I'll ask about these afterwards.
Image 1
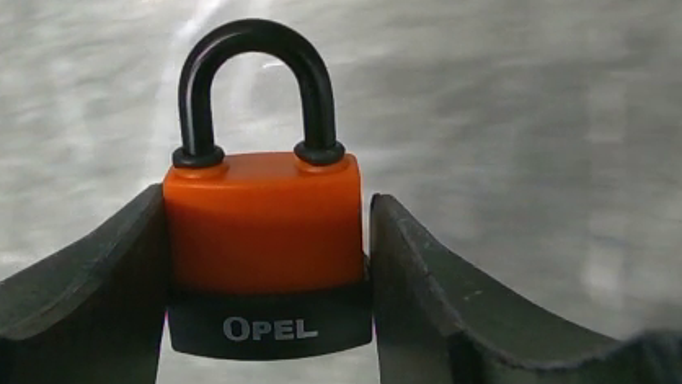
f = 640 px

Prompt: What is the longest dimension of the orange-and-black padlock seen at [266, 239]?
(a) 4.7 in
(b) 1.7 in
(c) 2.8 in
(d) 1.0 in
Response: c

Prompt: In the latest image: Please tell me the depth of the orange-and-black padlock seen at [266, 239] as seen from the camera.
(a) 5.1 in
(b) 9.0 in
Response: a

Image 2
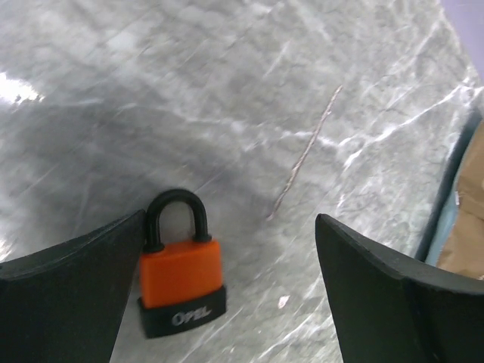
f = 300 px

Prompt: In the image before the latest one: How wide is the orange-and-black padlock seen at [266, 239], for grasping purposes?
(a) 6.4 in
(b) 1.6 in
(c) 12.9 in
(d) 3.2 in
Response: b

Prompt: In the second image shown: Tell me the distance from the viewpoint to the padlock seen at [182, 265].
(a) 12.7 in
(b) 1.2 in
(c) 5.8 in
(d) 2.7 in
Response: c

